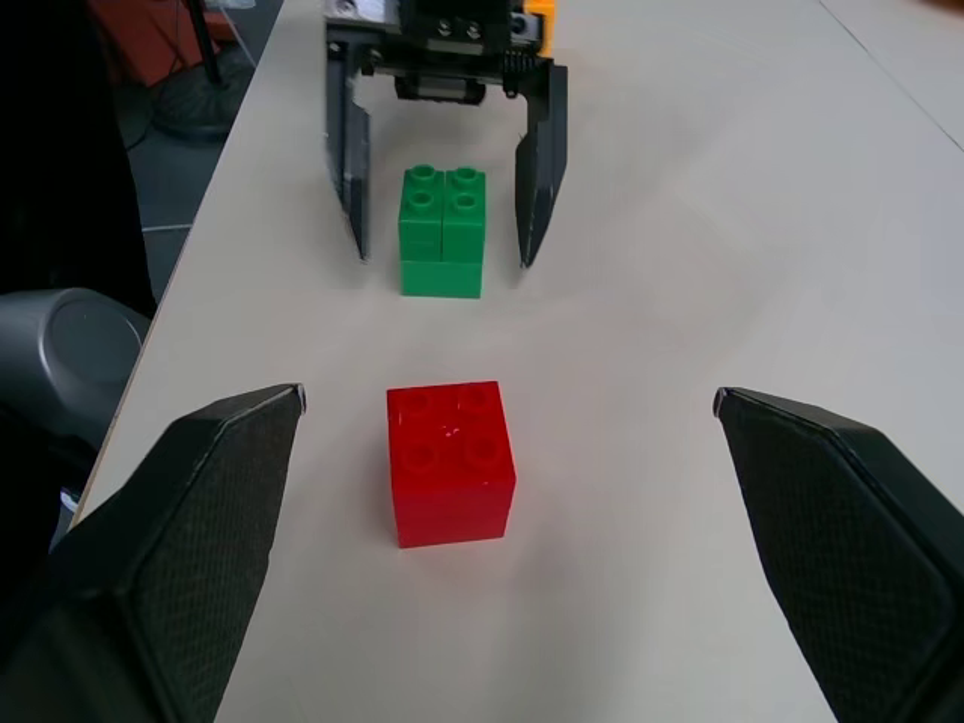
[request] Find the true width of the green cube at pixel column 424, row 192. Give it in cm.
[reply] roughly 1.4 cm
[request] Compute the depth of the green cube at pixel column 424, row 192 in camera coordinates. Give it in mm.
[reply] roughly 203 mm
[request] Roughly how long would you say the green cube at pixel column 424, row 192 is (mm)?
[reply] roughly 35 mm
